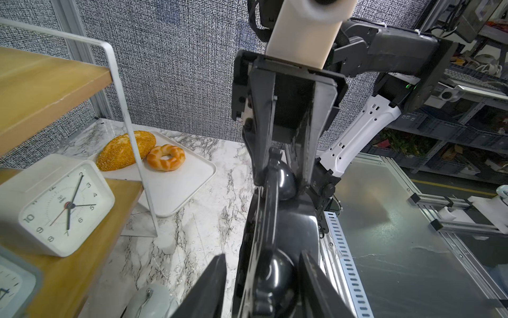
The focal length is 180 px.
tcp to the small white square clock at pixel 57,199 along the approach axis, how far
(Unit: millimeters) Reply in plain English. -> The small white square clock at pixel 57,199: 91 millimeters.
am i left of the small white square clock at pixel 57,199 -> nope
